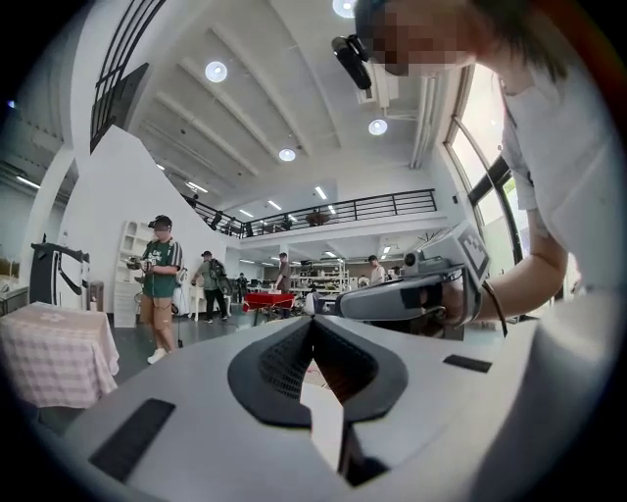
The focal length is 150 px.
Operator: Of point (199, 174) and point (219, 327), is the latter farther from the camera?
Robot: No.
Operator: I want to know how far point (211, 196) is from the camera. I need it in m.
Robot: 6.3
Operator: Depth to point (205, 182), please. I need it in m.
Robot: 5.8
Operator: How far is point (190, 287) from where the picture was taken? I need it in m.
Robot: 2.9
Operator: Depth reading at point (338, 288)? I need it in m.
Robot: 4.5
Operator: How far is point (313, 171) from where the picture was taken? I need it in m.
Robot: 5.4
